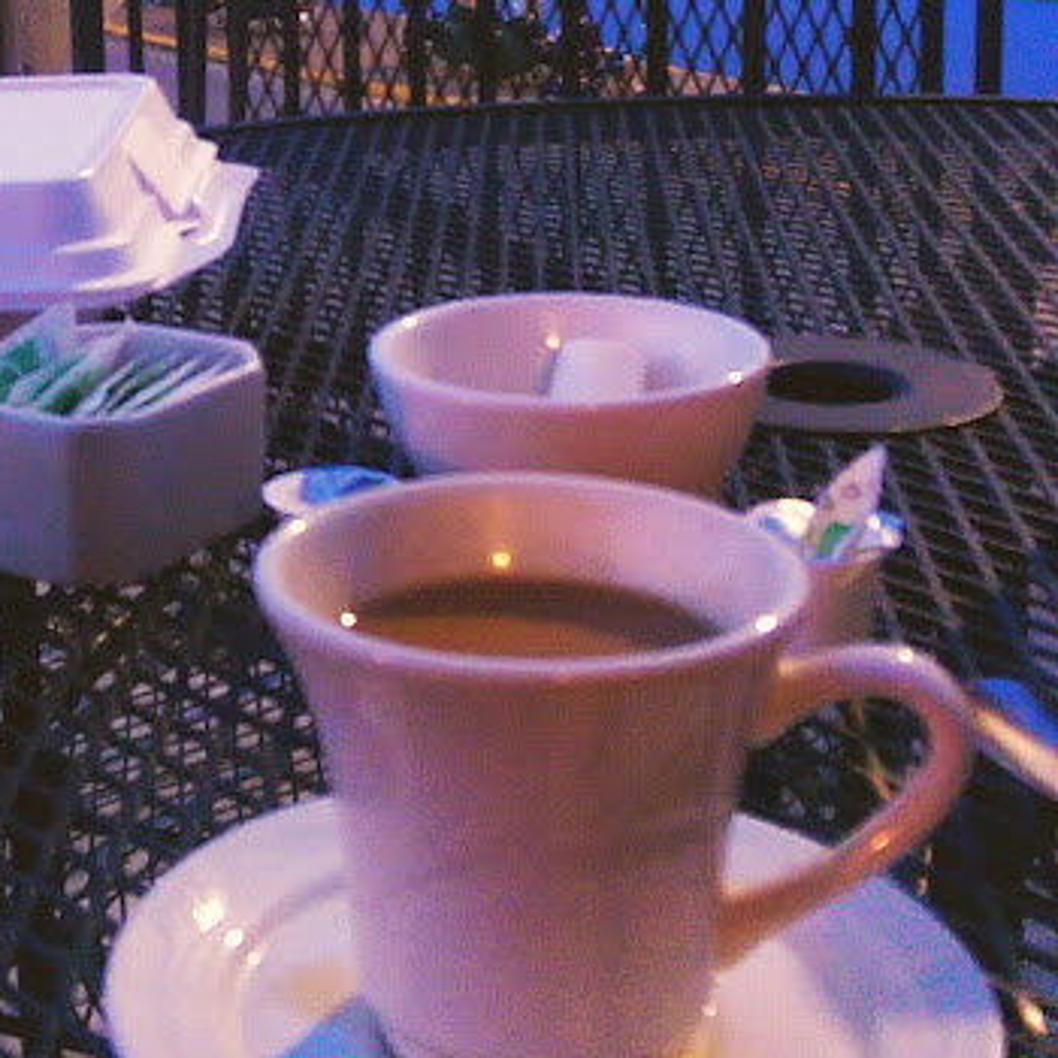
Prompt: I'd like the real length of the white mug rim at column 518, row 666, please.
A) 91 millimeters B) 158 millimeters C) 53 millimeters
Response: A

Prompt: Range to the sugar packet holder at column 101, row 451?
A) 1083 millimeters B) 755 millimeters
Response: B

Prompt: how far away is the white mug rim at column 518, row 666 from the camera in this shot
A) 2243 millimeters B) 505 millimeters C) 1065 millimeters
Response: B

Prompt: Could you estimate how far the white ceramic mug at column 569, row 778 is from the camera?
A) 514 millimeters B) 282 millimeters
Response: A

